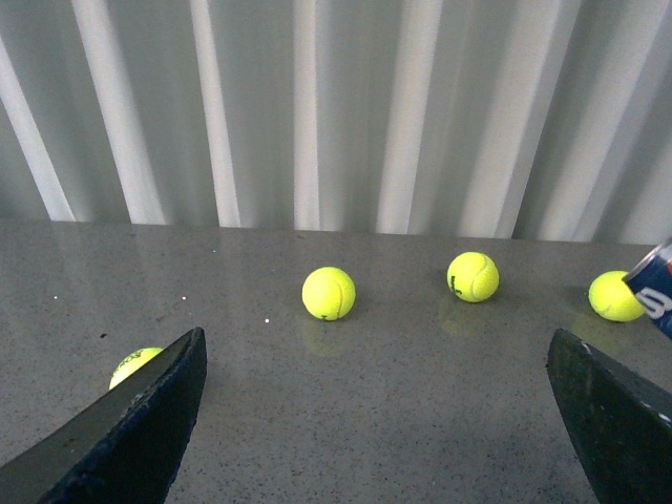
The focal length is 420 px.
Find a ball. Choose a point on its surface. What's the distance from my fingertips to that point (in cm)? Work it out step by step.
Where the fingertips would meet: pixel (372, 346), depth: about 10.2 cm
Ball: pixel (328, 294), depth: about 50.9 cm
Ahead = object depth - fingertip depth = 50.9 - 10.2 = 40.7 cm
Right of the fingertips: about -1.8 cm
Down from the fingertips: about 2.3 cm
Total distance = sqrt(ahead^2 + right^2 + down^2) = sqrt(40.7^2 + (-1.8)^2 + 2.3^2) = 40.8 cm
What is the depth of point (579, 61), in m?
0.62
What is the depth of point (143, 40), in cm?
59.3
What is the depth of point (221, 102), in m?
0.62
